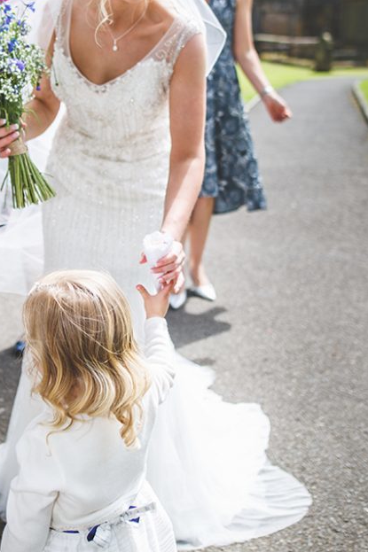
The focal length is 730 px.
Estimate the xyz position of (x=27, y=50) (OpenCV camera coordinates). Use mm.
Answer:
(-555, -797, 2554)

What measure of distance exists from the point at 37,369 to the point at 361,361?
3.12 meters

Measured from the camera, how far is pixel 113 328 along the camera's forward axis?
1.96m

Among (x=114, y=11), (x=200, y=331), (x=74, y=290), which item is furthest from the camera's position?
(x=200, y=331)

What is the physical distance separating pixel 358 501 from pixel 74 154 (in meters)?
1.99

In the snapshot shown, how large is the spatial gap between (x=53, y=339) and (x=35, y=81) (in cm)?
112

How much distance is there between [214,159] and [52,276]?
355 cm

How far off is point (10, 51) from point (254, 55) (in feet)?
10.9

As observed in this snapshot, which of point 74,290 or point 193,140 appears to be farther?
point 193,140

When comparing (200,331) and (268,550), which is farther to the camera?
(200,331)

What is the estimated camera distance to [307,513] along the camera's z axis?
3.28 metres

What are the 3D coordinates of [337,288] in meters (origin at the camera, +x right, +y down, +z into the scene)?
(1.23, 0.10, 6.00)

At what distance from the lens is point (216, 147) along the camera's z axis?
546 centimetres

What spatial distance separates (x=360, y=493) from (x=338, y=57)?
3097cm

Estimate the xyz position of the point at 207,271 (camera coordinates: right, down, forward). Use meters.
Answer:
(0.20, -0.04, 6.29)

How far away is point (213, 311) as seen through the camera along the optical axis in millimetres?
5440

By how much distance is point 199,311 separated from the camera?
543cm

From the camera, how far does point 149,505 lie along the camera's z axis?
2291 millimetres

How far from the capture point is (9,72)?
2.49 metres

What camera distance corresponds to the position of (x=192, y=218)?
5518 millimetres

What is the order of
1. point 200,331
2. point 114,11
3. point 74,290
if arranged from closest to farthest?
point 74,290 < point 114,11 < point 200,331

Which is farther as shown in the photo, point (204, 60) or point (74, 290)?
point (204, 60)

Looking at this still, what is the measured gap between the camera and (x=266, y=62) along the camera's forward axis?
31225 millimetres
